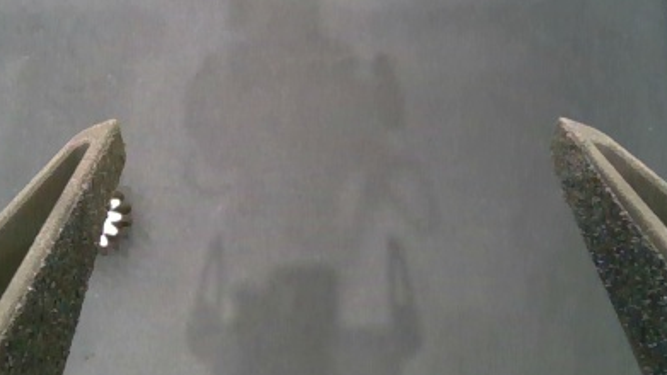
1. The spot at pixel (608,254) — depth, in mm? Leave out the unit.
107
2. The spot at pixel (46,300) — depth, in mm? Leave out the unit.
82
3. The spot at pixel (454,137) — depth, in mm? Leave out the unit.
352
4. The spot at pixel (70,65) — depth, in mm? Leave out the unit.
329
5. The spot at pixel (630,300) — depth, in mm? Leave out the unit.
100
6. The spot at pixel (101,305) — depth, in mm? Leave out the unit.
315
